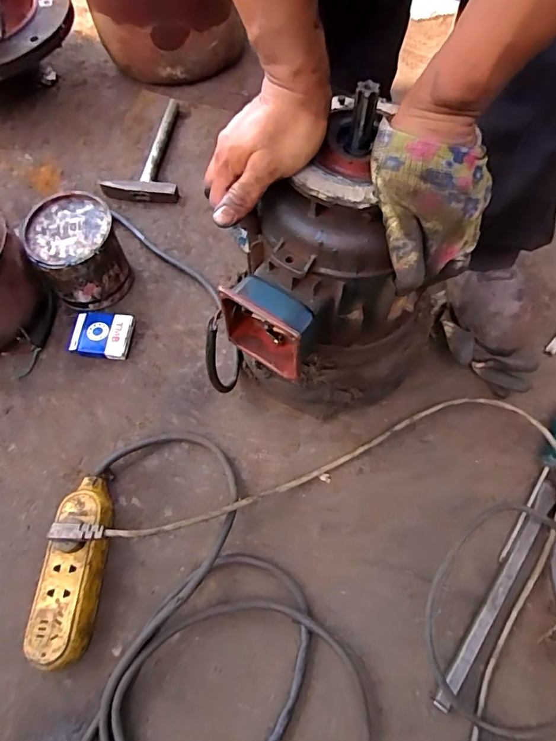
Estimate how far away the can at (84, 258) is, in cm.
68.7
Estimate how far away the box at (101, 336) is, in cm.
67.0
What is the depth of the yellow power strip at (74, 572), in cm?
51.0
